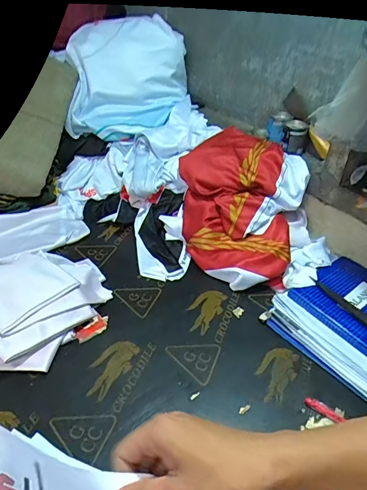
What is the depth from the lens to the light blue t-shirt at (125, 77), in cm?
91.5
